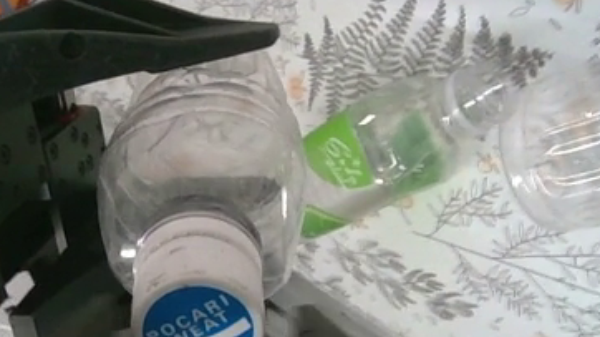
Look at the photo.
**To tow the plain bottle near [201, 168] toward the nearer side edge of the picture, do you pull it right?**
no

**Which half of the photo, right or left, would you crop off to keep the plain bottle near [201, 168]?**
right

